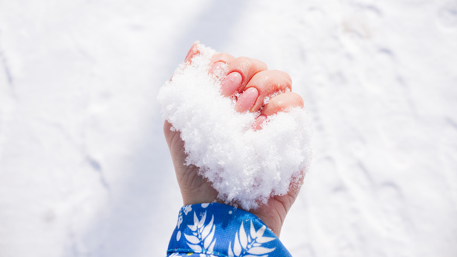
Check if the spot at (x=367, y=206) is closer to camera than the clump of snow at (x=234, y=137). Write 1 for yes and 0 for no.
0
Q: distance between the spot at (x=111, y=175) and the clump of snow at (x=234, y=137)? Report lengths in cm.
17 cm
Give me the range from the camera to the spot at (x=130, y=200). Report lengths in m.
0.33 m
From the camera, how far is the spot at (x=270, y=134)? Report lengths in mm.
228 mm
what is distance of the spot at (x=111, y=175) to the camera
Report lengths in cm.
34 cm
